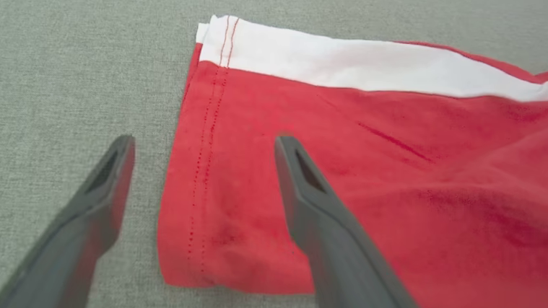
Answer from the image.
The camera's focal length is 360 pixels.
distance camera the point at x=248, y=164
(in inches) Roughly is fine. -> 6in
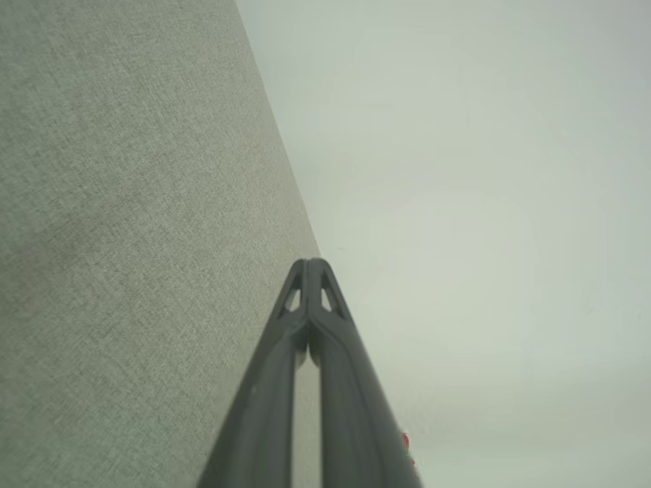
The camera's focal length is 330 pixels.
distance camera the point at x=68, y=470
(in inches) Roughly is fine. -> 4in
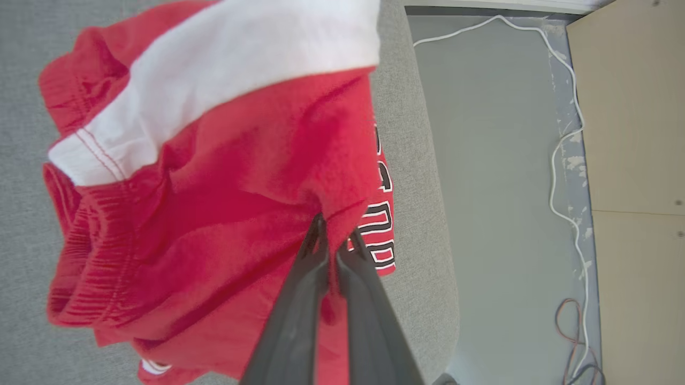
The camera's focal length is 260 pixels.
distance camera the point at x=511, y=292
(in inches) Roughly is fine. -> 29in
